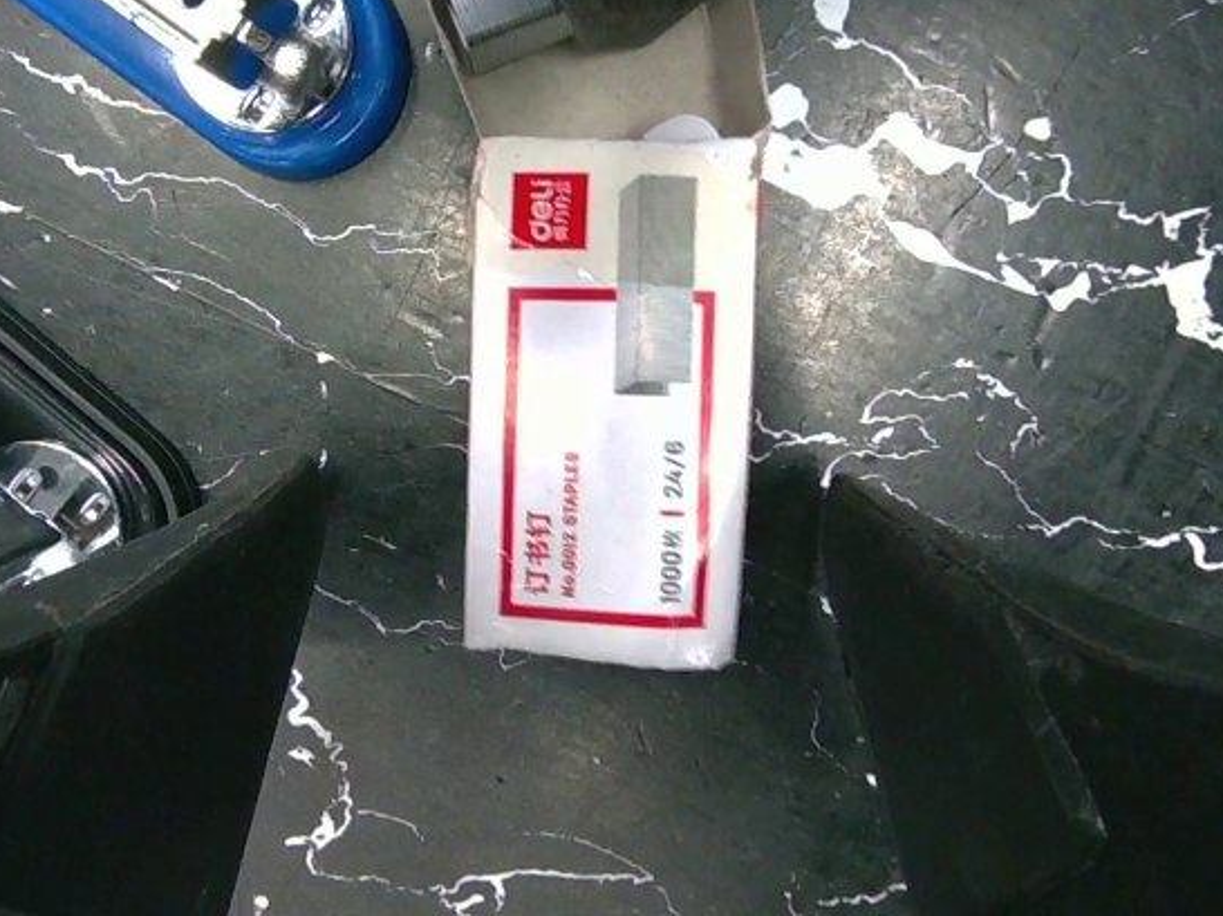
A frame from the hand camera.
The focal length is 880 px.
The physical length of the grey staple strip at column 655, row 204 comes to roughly 2.8 centimeters.
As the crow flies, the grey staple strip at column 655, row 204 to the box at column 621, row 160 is 0.8 centimeters.
